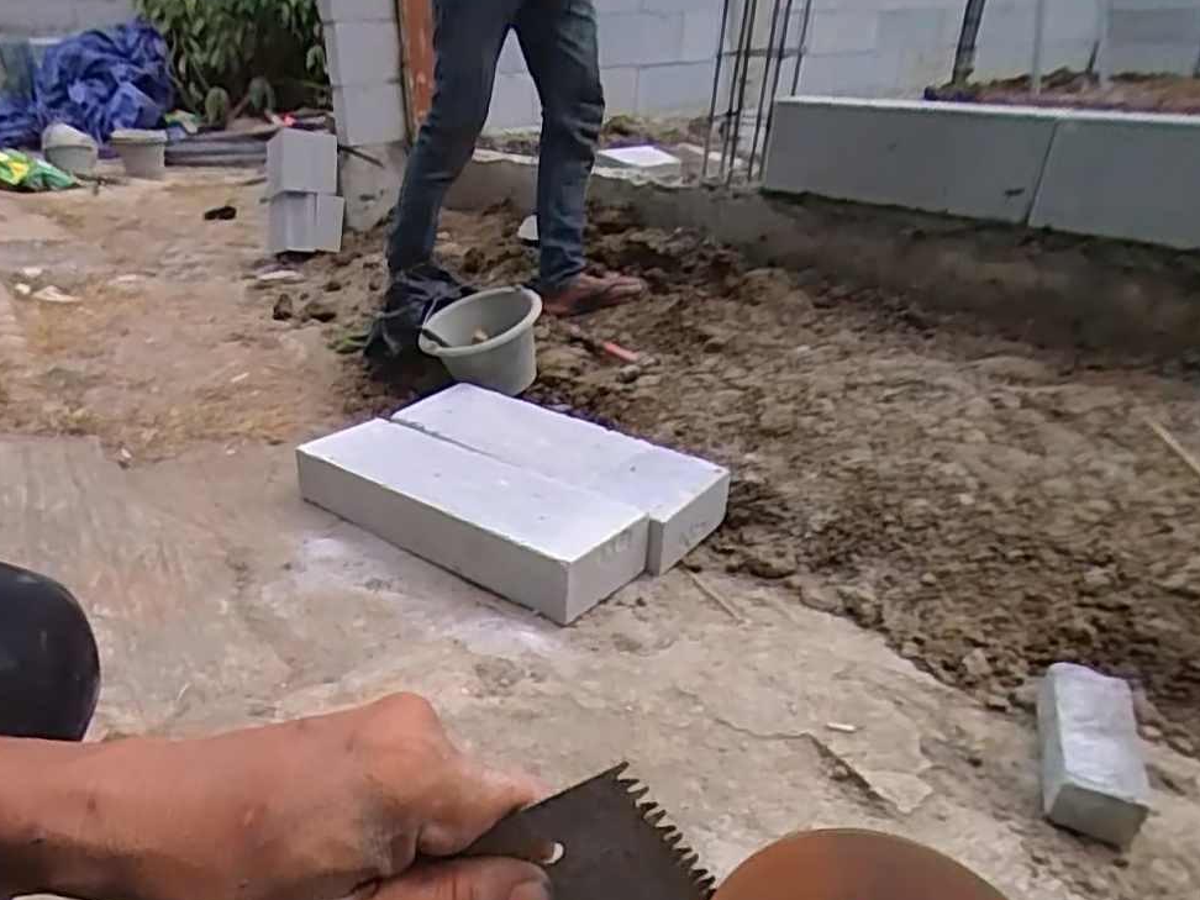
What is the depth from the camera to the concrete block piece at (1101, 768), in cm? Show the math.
Edge pixels: (1090, 668), (1097, 841)
Real size parallel to the image plane ≈ 18.4 cm
Apparent size = √((1097 - 1090)² + (841 - 668)²) = 173 px
Focal length ≈ 800 px
Depth = focal length · real size / apparent size = 800 · 18.4 / 173 = 85.1 cm
